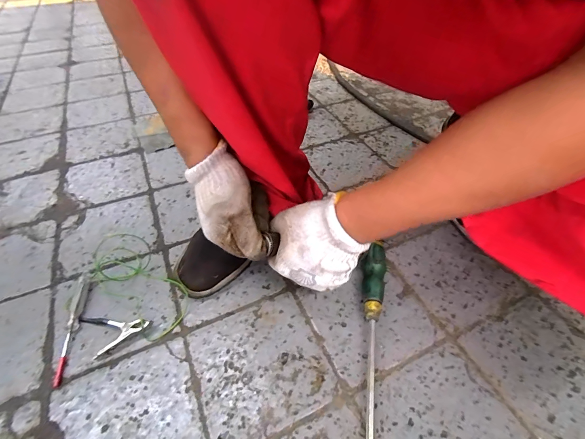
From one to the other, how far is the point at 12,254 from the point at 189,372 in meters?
0.359

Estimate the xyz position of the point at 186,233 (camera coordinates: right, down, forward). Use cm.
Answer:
(-17.8, 2.4, 51.7)

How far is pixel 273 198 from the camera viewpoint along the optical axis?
0.395 meters

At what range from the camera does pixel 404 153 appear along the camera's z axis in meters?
0.676

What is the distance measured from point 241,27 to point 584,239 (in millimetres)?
335

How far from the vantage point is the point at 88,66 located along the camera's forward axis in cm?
101.0

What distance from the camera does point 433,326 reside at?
1.285 ft

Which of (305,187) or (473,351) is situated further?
(305,187)

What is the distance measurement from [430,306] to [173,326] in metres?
0.346

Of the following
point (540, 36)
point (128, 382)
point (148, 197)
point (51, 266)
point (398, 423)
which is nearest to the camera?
point (540, 36)

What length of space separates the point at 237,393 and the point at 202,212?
0.207 meters

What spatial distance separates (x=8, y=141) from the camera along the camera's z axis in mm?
698

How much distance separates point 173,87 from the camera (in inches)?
11.90

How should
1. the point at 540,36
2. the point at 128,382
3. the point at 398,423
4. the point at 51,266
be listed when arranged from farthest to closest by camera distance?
the point at 51,266
the point at 128,382
the point at 398,423
the point at 540,36

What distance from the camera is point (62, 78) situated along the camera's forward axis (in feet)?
3.038

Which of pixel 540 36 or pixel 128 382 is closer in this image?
pixel 540 36

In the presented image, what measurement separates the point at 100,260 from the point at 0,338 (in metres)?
0.142

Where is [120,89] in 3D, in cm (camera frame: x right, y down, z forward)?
(-49.1, -37.1, 89.0)

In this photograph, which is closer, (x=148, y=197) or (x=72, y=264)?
(x=72, y=264)

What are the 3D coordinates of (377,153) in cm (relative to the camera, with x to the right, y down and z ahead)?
(18.8, -14.6, 67.0)

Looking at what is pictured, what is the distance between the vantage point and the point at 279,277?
1.467ft

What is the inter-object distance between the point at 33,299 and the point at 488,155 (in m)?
0.568

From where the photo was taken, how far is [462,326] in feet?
1.288
